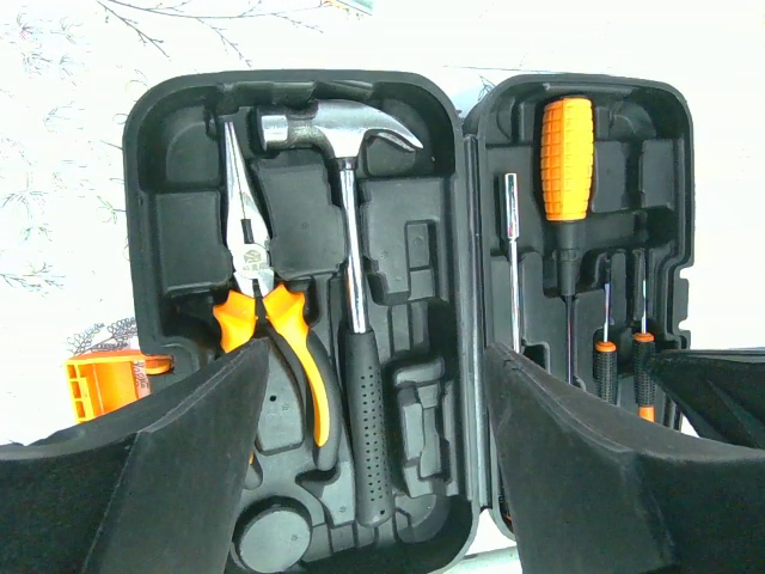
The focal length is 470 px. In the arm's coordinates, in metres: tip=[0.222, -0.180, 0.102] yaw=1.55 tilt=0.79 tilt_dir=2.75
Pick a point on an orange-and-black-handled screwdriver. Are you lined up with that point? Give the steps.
Orange-and-black-handled screwdriver: at (643, 347)
Where the gripper would land, going straight down: (319, 309)
Gap right in the picture ≈ 0.194 m
Gap up in the picture ≈ -0.033 m
Picture right, in the arm's axes = (cos(yaw), sin(yaw)) = (cos(1.55), sin(1.55)) = (0.021, 1.000)
Picture up, in the arm's axes = (-sin(yaw), cos(yaw)) = (-1.000, 0.021)
Move = gap right × picture right + gap up × picture up = 0.194 × (0.021, 1.000) + (-0.033) × (-1.000, 0.021) = (0.037, 0.193) m
New position = tip + move = (0.222, -0.180) + (0.037, 0.193) = (0.259, 0.013) m
Length of the move = √(0.037² + 0.193²) = 0.197 m
Lined up (within 0.02 m)? 0.197 ≥ 0.02, so no
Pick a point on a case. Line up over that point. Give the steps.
Case: at (436, 262)
Where the gripper would land, going straight down: (319, 309)
Gap right in the picture ≈ 0.056 m
Gap up in the picture ≈ 0.021 m
Picture right, in the arm's axes = (cos(yaw), sin(yaw)) = (cos(1.55), sin(1.55)) = (0.021, 1.000)
Picture up, in the arm's axes = (-sin(yaw), cos(yaw)) = (-1.000, 0.021)
Move = gap right × picture right + gap up × picture up = 0.056 × (0.021, 1.000) + 0.021 × (-1.000, 0.021) = (-0.020, 0.056) m
New position = tip + move = (0.222, -0.180) + (-0.020, 0.056) = (0.202, -0.124) m
Length of the move = √((-0.020)² + 0.056²) = 0.059 m
Already lined up (within 0.02 m)? 0.059 ≥ 0.02, so no
